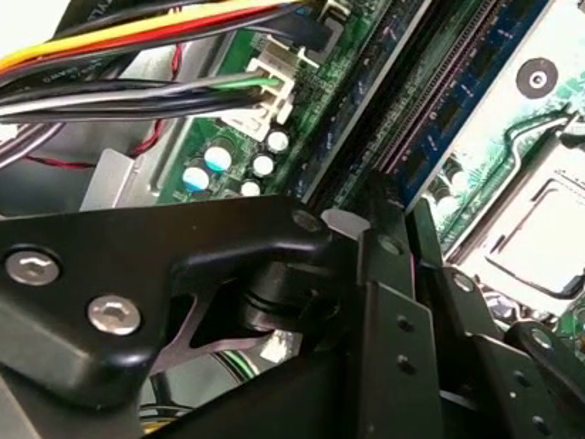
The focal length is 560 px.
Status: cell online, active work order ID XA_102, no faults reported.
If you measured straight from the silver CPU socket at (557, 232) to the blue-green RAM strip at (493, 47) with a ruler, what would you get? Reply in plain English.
That's roughly 65 mm.
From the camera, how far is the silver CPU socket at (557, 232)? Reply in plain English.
It's about 174 mm away.
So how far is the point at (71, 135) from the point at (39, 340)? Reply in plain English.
It comes to 136 mm.
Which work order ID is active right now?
The active work order ID is XA_102.
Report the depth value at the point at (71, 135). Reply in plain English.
I'd estimate 193 mm.
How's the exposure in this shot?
Bright, with blown-out highlights on the right.
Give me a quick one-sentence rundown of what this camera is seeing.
A black gripper is reaching into an open computer, with a green motherboard, memory modules, a CPU socket and bundled cables in view.
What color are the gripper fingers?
The gripper fingers are black.
